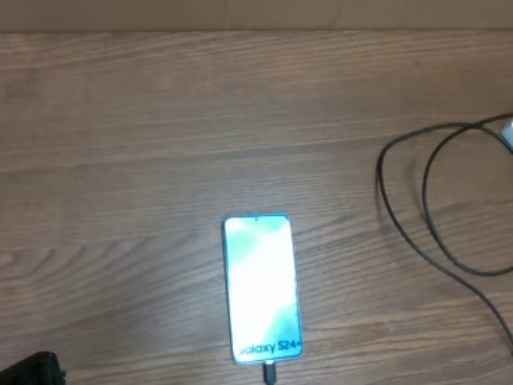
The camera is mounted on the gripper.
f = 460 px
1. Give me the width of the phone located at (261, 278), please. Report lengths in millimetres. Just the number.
75
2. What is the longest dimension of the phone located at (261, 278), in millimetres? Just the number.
159
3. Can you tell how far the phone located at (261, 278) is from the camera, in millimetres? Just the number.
498
